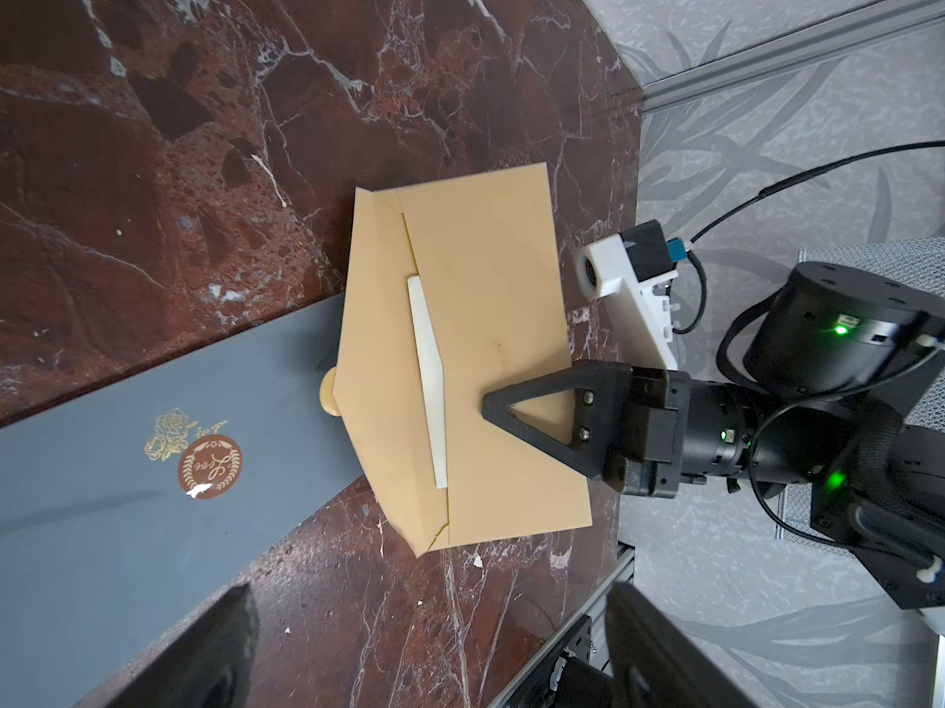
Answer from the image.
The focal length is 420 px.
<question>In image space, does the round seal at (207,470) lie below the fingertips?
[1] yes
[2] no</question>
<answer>2</answer>
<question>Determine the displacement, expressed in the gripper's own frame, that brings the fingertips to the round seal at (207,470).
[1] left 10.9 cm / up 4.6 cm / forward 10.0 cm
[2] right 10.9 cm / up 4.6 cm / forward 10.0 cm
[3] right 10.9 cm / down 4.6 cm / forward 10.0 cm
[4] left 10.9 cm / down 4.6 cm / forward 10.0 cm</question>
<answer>4</answer>
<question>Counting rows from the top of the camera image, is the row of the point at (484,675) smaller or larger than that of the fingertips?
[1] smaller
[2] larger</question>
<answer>2</answer>
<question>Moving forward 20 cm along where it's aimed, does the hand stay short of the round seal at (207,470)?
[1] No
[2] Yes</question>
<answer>1</answer>
